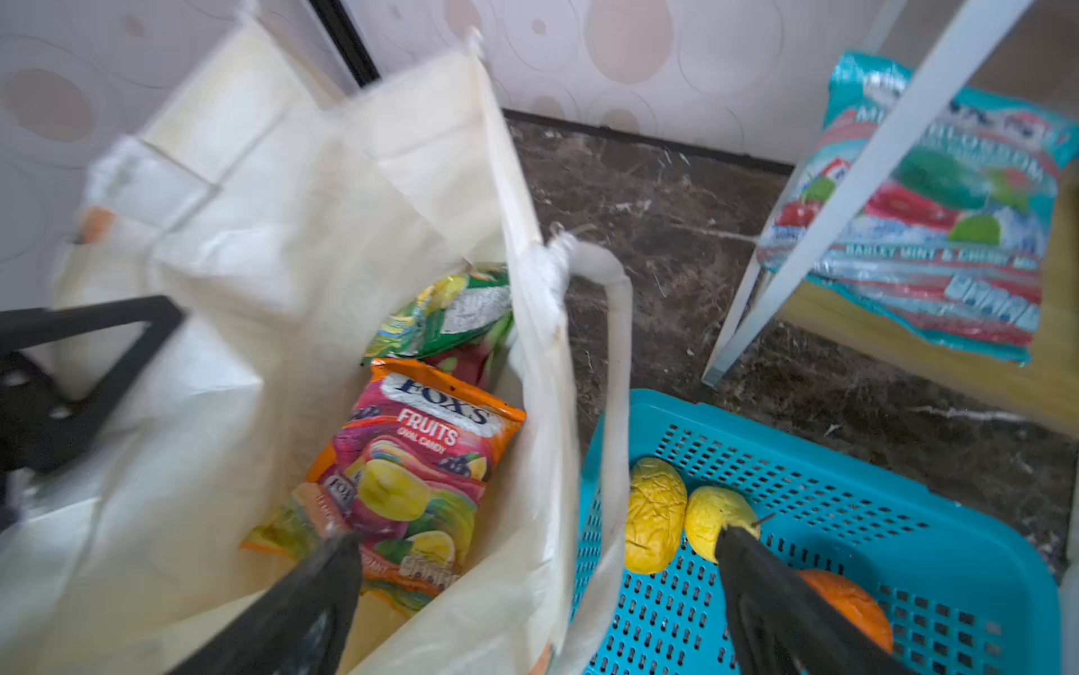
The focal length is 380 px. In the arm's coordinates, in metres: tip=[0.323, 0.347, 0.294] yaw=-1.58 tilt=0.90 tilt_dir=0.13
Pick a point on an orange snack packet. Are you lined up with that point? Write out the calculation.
Orange snack packet: pixel (420, 462)
Where the gripper would land if lowered straight down: (590, 522)
Gap right in the image ≈ -0.107 m
Gap up in the image ≈ 0.039 m
Image right, in the arm's axes = (cos(yaw), sin(yaw)) = (cos(-1.58), sin(-1.58)) = (-0.009, -1.000)
Image up, in the arm's axes = (-sin(yaw), cos(yaw)) = (1.000, -0.009)
Move = gap right · image right + gap up · image up = -0.107 · (-0.009, -1.000) + 0.039 · (1.000, -0.009) = (0.040, 0.107) m
New position = tip + move = (0.323, 0.347) + (0.040, 0.107) = (0.363, 0.454) m
Length of the move = √(0.040² + 0.107²) = 0.114 m
Lined up (within 0.02 m)? 0.114 ≥ 0.02, so no
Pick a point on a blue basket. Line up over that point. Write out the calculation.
Blue basket: pixel (875, 485)
Where the gripper would land if lowered straight down: (590, 522)
Gap right in the image ≈ 0.185 m
Gap up in the image ≈ 0.021 m
Image right, in the arm's axes = (cos(yaw), sin(yaw)) = (cos(-1.58), sin(-1.58)) = (-0.009, -1.000)
Image up, in the arm's axes = (-sin(yaw), cos(yaw)) = (1.000, -0.009)
Move = gap right · image right + gap up · image up = 0.185 · (-0.009, -1.000) + 0.021 · (1.000, -0.009) = (0.019, -0.185) m
New position = tip + move = (0.323, 0.347) + (0.019, -0.185) = (0.342, 0.162) m
Length of the move = √(0.019² + (-0.185)²) = 0.186 m
Lined up to begin with (within 0.02 m)? 0.186 ≥ 0.02, so no
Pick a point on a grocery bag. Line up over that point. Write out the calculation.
Grocery bag: pixel (245, 245)
Where the gripper would land if lowered straight down: (590, 522)
Gap right in the image ≈ -0.193 m
Gap up in the image ≈ 0.153 m
Image right, in the arm's axes = (cos(yaw), sin(yaw)) = (cos(-1.58), sin(-1.58)) = (-0.009, -1.000)
Image up, in the arm's axes = (-sin(yaw), cos(yaw)) = (1.000, -0.009)
Move = gap right · image right + gap up · image up = -0.193 · (-0.009, -1.000) + 0.153 · (1.000, -0.009) = (0.155, 0.192) m
New position = tip + move = (0.323, 0.347) + (0.155, 0.192) = (0.478, 0.539) m
Length of the move = √(0.155² + 0.192²) = 0.247 m
Lined up to begin with (within 0.02 m)? 0.247 ≥ 0.02, so no
